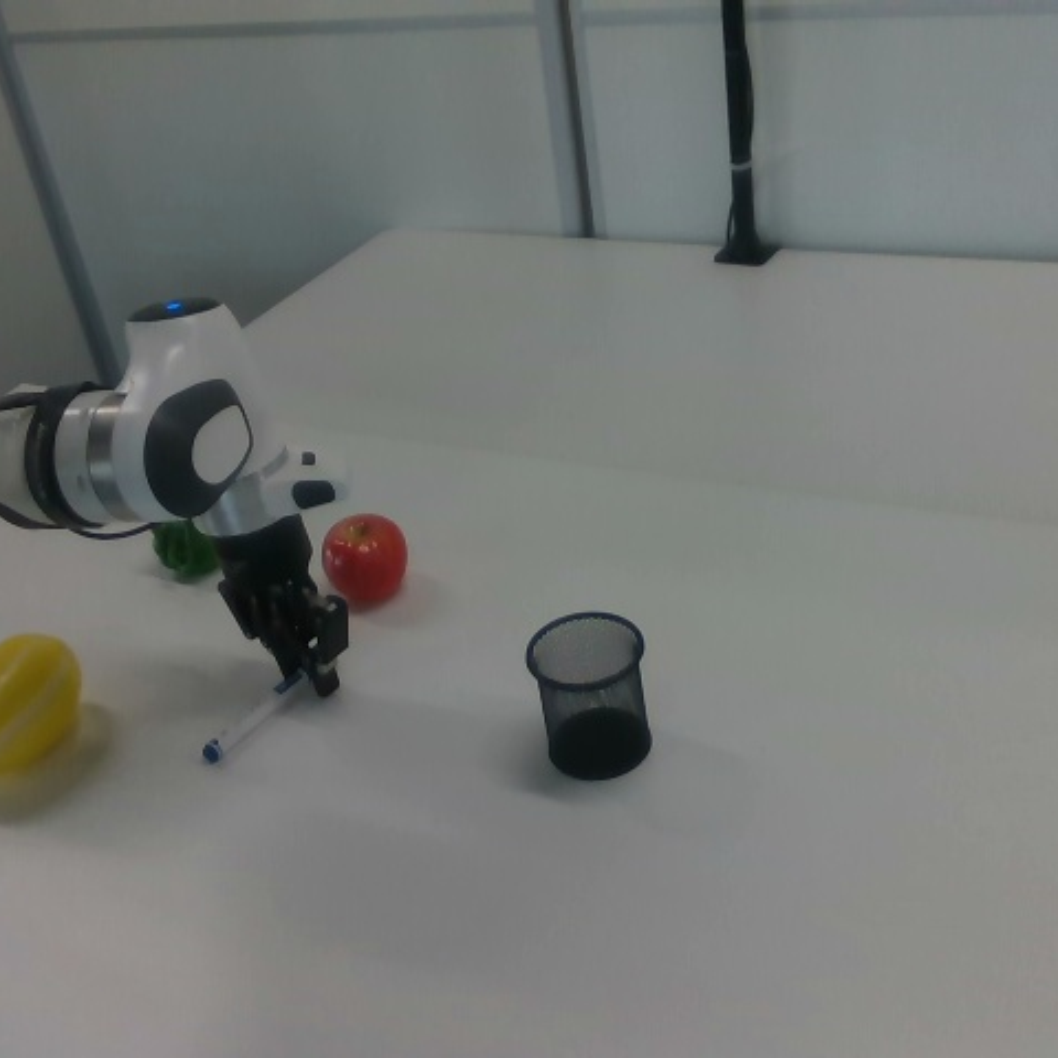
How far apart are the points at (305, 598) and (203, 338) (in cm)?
23.5
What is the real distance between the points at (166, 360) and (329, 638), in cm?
27.1
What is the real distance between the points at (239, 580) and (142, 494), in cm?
17.3
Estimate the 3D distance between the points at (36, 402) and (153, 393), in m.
0.098
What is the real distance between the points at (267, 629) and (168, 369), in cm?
28.0
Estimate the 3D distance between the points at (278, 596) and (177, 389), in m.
0.227
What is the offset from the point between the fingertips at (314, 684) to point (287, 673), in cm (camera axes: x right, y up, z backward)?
-2.4, 1.0, -0.1
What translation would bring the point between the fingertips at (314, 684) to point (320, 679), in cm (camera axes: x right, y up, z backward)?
1.1, 0.7, 3.0
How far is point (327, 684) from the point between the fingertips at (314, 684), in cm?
3.5
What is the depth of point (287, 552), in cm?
107.6
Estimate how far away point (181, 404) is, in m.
0.933
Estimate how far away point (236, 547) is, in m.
1.059
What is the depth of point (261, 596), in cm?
112.0
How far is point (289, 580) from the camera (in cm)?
108.4
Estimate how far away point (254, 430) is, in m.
1.024
